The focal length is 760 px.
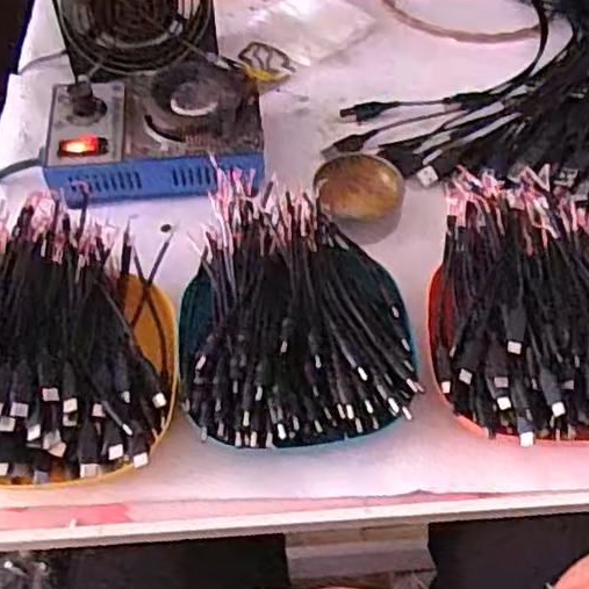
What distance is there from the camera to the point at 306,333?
42.7 centimetres

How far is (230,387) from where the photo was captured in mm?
410

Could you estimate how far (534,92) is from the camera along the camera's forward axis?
591mm

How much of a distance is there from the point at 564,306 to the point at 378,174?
0.562 ft

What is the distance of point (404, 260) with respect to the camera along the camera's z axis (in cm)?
52.6

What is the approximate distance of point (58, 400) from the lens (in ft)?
1.329

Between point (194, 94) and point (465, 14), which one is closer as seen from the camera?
point (194, 94)

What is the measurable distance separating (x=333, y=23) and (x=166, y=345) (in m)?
0.355

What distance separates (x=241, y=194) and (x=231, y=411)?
0.485 feet

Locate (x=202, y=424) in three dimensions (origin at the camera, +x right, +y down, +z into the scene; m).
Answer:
(-0.049, 0.070, 0.407)

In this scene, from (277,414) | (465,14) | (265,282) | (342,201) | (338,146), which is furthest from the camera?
(465,14)

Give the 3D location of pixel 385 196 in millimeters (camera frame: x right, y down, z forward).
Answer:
(64, -69, 536)

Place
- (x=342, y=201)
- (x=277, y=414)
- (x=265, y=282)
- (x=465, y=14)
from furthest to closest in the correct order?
(x=465, y=14) → (x=342, y=201) → (x=265, y=282) → (x=277, y=414)

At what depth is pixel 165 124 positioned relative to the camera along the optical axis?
0.533 m

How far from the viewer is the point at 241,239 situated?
467mm

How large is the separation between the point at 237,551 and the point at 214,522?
0.075 metres

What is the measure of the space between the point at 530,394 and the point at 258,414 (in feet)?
0.480

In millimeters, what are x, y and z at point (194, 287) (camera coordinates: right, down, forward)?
(-61, -4, 471)

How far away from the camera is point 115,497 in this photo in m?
0.413

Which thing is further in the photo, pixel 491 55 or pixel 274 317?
pixel 491 55

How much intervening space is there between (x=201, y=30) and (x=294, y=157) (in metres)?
0.146

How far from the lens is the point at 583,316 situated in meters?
0.423

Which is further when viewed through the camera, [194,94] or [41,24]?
[41,24]
